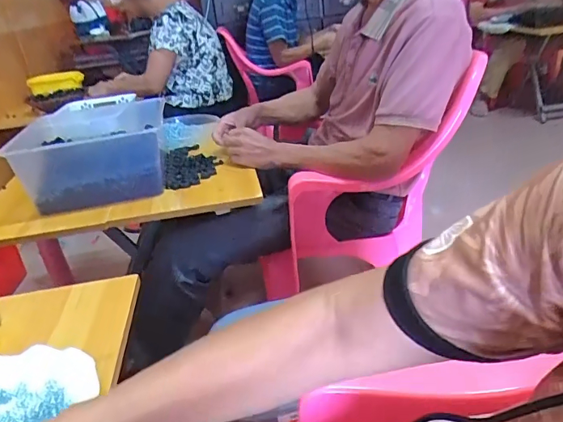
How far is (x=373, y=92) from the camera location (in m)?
0.976

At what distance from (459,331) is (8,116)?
6.599 ft

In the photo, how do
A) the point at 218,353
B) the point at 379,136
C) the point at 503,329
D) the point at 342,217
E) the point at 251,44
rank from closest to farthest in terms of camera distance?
the point at 503,329 → the point at 218,353 → the point at 379,136 → the point at 342,217 → the point at 251,44

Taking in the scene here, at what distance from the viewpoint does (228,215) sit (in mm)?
938

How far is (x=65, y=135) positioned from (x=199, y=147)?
0.316 metres

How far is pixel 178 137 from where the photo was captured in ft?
3.969

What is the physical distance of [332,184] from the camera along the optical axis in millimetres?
925

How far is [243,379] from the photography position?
32.7 cm

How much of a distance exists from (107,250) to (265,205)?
36.72 inches

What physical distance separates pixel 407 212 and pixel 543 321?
0.857 m

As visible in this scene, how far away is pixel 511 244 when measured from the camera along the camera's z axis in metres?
0.262

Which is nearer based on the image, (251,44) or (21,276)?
(21,276)

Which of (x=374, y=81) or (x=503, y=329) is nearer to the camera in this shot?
(x=503, y=329)

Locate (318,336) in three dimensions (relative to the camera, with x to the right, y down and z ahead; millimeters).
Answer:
(27, 94, 345)

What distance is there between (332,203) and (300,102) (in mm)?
311

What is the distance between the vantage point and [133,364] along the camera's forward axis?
39.42 inches

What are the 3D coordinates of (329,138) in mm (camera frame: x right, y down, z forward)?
(111, -167, 1063)

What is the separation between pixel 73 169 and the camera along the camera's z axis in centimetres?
87.9

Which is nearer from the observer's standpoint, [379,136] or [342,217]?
[379,136]

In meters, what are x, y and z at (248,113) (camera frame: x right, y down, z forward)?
(-0.081, -0.241, 1.130)

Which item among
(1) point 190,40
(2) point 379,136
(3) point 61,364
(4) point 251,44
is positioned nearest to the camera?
(3) point 61,364

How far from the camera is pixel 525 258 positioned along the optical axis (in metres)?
0.256
